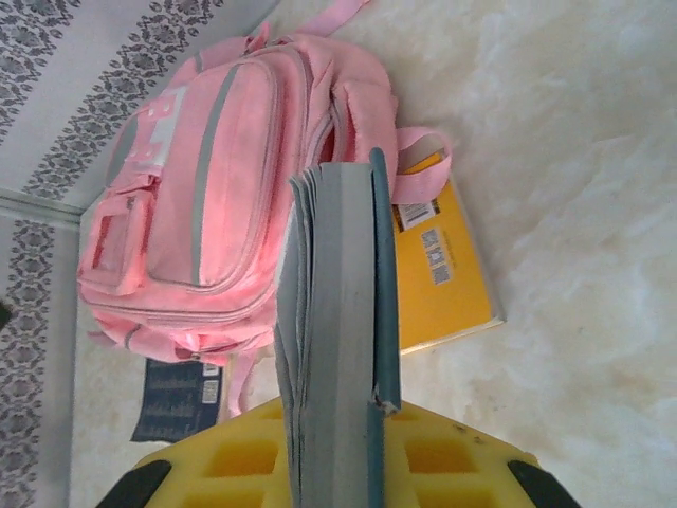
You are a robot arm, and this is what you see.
[request] Tell me how far into the scene the surface at 124,410 sits, measured from the camera.
[reply] In camera coordinates, the surface at 124,410 has a depth of 0.617 metres.
[request] From the camera's point of view, which is nearer: the surface at 132,403 or the surface at 31,176?
[reply] Between the surface at 132,403 and the surface at 31,176, the one more in the foreground is the surface at 132,403.
[request] What's the extra depth of the surface at 234,295 beyond the surface at 436,400?
[reply] The depth gap between the surface at 436,400 and the farther surface at 234,295 is 0.053 metres.
[request] Checking: how far is the surface at 504,236 from my camera right now?
[reply] The surface at 504,236 has a depth from the camera of 0.301 metres.
[request] Estimate depth: the surface at 505,413.
[reply] The depth of the surface at 505,413 is 0.279 metres.
[request] How far off is the surface at 505,413 from the surface at 132,403?
[reply] Taking depth into account, the surface at 132,403 and the surface at 505,413 are 0.538 metres apart.
